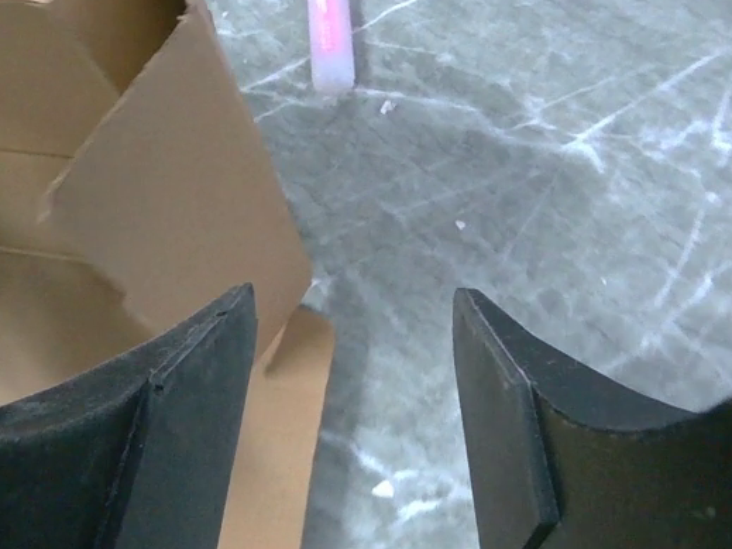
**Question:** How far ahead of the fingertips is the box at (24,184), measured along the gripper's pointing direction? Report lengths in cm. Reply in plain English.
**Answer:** Along the gripper's pointing direction, the box at (24,184) lies ahead of the fingertips by 15.8 cm.

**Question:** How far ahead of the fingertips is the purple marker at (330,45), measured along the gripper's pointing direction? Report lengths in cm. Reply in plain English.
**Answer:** Along the gripper's pointing direction, the purple marker at (330,45) lies ahead of the fingertips by 20.9 cm.

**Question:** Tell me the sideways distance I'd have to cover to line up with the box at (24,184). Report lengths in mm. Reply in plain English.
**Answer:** Taken left-right from the claw, the box at (24,184) is located 195 mm left.

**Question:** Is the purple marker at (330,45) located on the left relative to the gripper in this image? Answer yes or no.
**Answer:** yes

